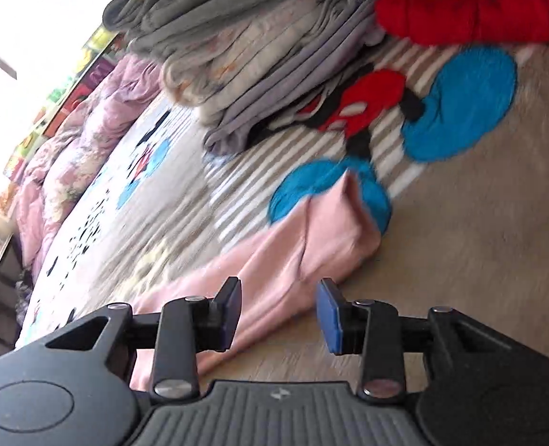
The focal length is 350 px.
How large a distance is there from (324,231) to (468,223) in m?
0.080

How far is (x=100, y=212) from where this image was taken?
2.681 ft

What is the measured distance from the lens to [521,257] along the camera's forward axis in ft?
0.419

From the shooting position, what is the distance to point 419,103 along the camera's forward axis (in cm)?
22.9

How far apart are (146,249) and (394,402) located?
0.426 metres

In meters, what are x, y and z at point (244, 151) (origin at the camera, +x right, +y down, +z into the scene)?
(-0.034, -0.080, 0.395)

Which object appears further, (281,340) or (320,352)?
(281,340)

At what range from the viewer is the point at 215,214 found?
0.356 m

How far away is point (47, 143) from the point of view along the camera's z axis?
56.03 inches

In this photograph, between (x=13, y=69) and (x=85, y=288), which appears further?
(x=13, y=69)

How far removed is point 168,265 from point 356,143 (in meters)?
0.236

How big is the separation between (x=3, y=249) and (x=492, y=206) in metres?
2.174

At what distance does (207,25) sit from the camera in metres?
0.305

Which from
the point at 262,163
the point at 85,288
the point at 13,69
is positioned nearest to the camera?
the point at 262,163

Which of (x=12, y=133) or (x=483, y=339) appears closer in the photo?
(x=483, y=339)

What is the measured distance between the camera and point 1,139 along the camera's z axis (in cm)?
147.4

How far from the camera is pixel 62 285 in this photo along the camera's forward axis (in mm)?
751

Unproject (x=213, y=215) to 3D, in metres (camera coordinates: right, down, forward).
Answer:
(-0.062, -0.008, 0.358)

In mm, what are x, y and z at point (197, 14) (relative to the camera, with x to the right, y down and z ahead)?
(-74, -198, 290)

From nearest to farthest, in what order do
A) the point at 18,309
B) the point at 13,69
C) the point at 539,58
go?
1. the point at 539,58
2. the point at 13,69
3. the point at 18,309

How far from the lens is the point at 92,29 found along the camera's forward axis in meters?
1.397

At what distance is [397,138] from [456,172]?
62 mm

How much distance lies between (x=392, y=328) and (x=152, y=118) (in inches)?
41.76
